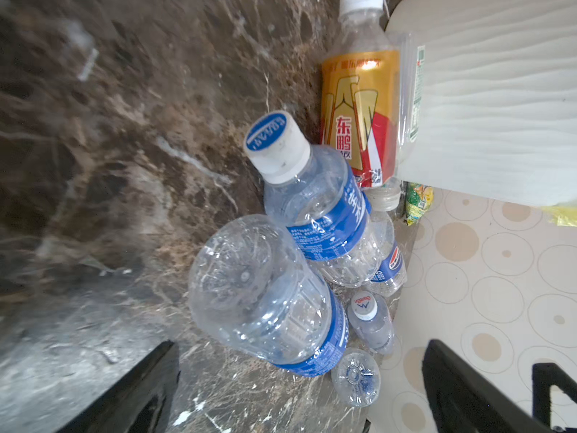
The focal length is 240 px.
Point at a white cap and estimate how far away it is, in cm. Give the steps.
Pixel: (276, 145)
Opposite edges: (259, 119), (295, 175)
Size in the image = sqrt((295 - 259)^2 + (175 - 119)^2) = 67 px
Real size ≈ 3.4 cm
Depth = focal length * real size / size in the image = 240 * 3.4 / 67 = 12.2 cm
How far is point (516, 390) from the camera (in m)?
0.550
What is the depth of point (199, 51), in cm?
12.1
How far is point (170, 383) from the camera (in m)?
0.090
